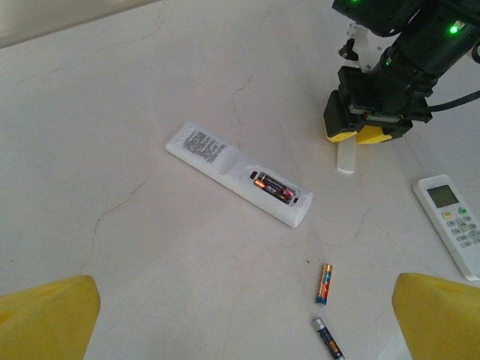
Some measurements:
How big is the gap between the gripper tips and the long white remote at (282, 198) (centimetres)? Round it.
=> 25 centimetres
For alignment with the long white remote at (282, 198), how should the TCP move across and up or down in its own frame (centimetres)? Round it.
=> 4 centimetres right and 9 centimetres down
